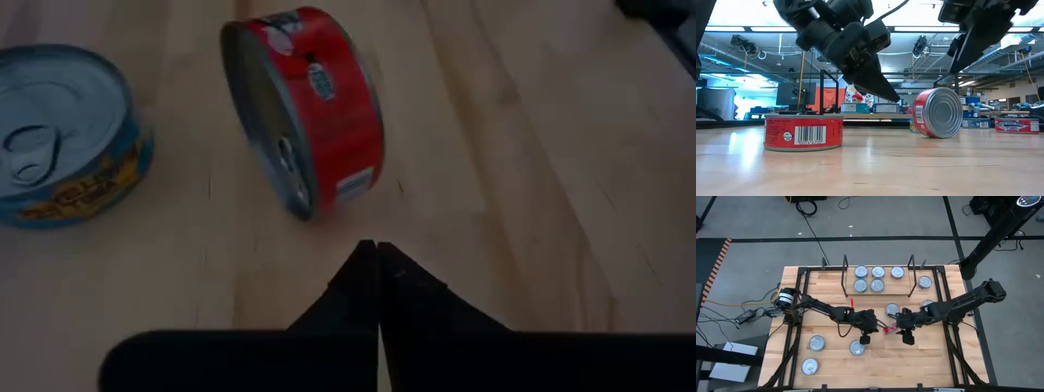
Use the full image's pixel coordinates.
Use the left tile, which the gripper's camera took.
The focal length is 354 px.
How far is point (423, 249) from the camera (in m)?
0.179
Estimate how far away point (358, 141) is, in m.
0.129
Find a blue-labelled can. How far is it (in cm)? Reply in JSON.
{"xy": [61, 131], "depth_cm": 15.4}
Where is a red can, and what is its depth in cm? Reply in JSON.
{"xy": [310, 108], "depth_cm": 12.0}
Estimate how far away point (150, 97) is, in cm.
20.4
